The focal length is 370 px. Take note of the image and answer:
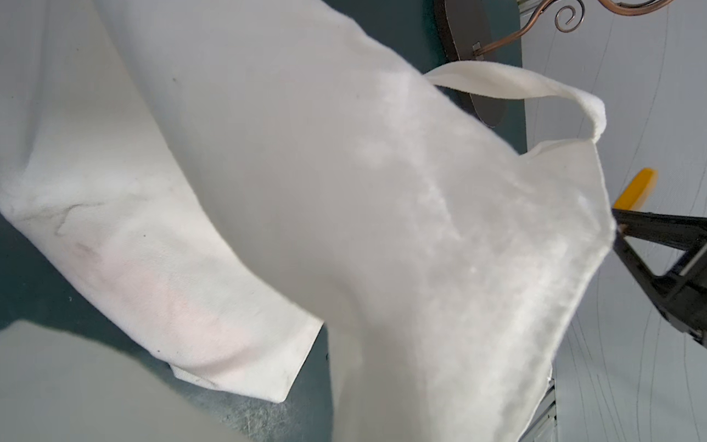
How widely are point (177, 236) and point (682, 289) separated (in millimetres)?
354

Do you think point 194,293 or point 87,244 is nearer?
point 87,244

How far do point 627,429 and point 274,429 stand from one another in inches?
26.50

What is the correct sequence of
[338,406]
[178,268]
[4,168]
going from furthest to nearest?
1. [178,268]
2. [4,168]
3. [338,406]

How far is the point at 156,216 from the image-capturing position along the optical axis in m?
0.254

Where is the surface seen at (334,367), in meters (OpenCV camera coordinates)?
(-0.005, 0.034, 0.090)

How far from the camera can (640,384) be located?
0.624m

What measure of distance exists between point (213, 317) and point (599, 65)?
73.9 centimetres

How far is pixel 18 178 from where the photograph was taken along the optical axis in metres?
0.213

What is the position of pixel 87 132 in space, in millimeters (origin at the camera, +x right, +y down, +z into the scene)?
(-160, -49, 227)

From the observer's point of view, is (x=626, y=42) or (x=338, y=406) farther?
(x=626, y=42)

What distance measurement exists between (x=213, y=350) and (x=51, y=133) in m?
0.165

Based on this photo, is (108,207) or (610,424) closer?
(108,207)

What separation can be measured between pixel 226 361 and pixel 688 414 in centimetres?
74.1

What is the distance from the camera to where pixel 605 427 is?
663mm

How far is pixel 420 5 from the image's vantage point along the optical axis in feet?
1.594

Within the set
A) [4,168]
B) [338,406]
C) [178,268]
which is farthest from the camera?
[178,268]

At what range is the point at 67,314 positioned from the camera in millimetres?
228

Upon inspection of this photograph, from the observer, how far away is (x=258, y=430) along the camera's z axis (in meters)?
0.305

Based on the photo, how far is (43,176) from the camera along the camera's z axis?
0.218m

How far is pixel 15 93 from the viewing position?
216 mm

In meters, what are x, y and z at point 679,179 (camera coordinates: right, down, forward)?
(0.527, -0.063, 0.578)

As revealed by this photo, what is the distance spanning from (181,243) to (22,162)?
9.5 cm
